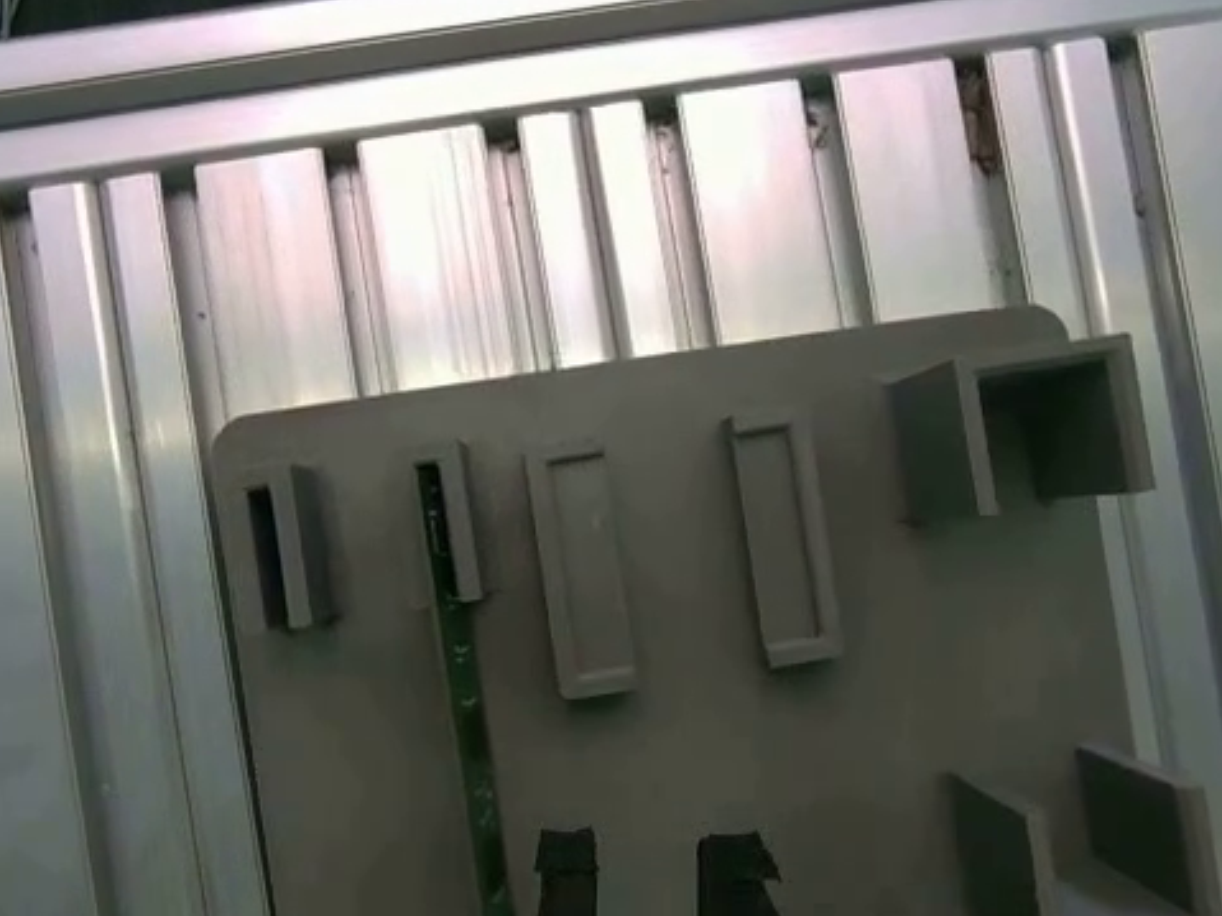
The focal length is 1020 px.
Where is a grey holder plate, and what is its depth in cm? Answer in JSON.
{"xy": [746, 628], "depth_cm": 23.7}
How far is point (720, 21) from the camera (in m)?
0.256
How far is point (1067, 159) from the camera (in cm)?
25.4
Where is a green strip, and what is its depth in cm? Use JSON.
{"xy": [455, 626], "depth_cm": 22.3}
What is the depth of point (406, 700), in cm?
23.4
